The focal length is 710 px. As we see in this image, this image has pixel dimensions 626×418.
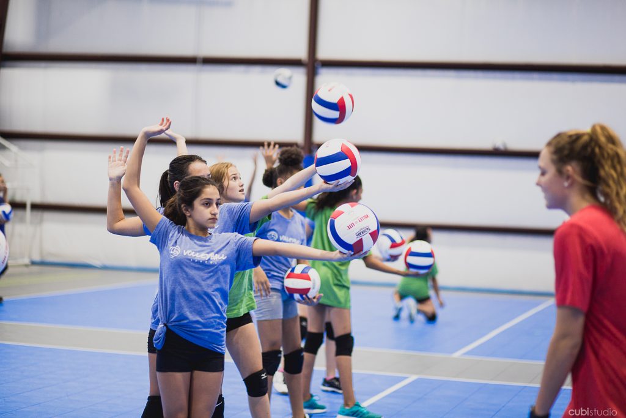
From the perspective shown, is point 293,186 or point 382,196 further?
point 382,196

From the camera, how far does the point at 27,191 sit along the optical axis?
18594 mm

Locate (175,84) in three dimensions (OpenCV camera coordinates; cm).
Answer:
(-356, -321, 1841)

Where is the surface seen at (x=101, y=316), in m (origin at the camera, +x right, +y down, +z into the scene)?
(-3.19, 1.62, 10.73)

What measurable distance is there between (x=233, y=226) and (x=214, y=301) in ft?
2.64

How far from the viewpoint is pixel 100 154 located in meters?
18.5

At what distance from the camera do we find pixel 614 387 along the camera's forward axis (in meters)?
2.41

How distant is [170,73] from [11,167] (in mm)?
4778

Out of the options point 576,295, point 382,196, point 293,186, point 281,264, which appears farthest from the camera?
point 382,196

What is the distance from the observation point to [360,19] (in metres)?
17.7

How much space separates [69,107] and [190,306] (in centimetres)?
1662

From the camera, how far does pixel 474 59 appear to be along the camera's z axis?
17.1 metres

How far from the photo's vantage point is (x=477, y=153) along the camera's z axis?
16.9 meters

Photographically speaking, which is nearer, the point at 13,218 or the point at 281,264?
the point at 281,264

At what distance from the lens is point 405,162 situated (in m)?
17.4

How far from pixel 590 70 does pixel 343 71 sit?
5.79 m

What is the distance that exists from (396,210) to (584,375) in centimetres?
1510

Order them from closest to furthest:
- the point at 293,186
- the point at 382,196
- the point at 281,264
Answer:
the point at 293,186, the point at 281,264, the point at 382,196

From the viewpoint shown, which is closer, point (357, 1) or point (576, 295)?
point (576, 295)

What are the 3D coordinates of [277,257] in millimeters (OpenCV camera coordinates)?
(-277, 381, 5617)

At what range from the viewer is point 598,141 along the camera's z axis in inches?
98.0

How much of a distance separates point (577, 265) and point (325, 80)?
51.9ft

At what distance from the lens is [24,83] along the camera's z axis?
19047 mm
